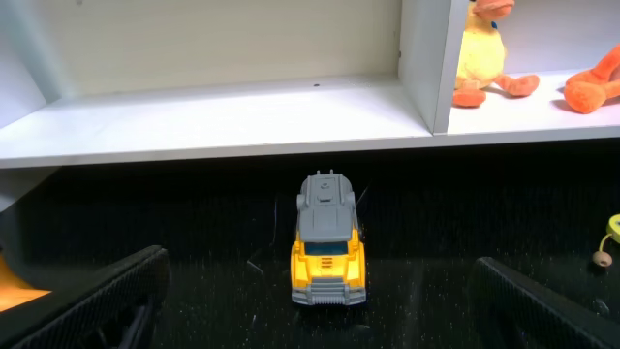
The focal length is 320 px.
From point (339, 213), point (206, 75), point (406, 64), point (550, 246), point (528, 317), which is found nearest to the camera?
point (528, 317)

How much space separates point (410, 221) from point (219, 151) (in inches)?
8.10

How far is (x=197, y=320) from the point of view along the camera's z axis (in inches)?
9.91

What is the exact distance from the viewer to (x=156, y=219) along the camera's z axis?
0.37m

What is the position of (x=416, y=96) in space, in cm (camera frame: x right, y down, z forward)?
(12.1, -8.5, 33.6)

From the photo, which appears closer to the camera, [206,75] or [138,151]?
[138,151]

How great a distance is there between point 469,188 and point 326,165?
177 millimetres

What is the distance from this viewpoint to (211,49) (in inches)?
17.46

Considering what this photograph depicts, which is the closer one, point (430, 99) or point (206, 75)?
point (430, 99)

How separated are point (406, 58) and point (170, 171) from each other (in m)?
0.36

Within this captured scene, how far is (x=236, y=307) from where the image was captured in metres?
0.26

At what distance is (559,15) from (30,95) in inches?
27.71

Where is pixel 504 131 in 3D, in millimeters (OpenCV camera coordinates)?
(178, -39, 276)

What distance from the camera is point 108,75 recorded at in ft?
1.55

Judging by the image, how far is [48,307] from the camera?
0.203ft

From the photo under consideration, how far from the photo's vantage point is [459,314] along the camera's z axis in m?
0.23

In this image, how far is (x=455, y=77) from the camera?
0.26 meters

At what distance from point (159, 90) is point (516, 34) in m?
0.49

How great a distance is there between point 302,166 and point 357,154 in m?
0.08

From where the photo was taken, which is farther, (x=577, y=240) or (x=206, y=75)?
(x=206, y=75)

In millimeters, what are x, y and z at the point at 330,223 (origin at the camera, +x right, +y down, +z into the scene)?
(21, 36, 234)

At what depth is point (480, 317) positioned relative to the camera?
91mm

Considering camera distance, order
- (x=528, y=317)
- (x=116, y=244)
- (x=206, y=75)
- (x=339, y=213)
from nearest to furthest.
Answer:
(x=528, y=317) < (x=339, y=213) < (x=116, y=244) < (x=206, y=75)
